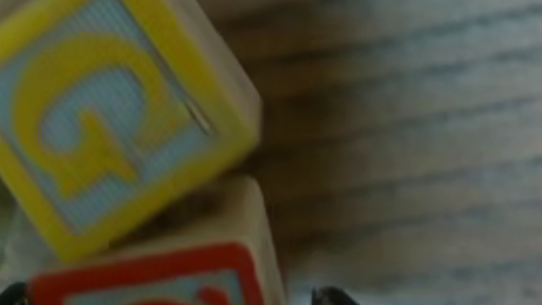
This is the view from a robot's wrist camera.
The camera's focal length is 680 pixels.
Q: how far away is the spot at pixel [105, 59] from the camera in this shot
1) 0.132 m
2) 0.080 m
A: 2
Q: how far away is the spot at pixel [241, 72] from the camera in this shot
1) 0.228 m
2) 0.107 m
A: 2
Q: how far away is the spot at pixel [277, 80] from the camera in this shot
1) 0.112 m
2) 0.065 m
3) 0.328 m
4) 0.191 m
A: 1
